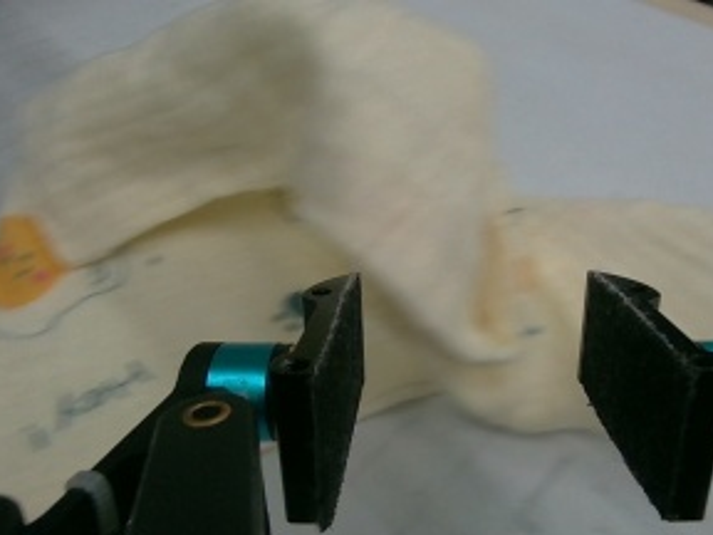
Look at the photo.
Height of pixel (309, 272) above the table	0 inches
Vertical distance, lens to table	6 inches
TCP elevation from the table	2 inches
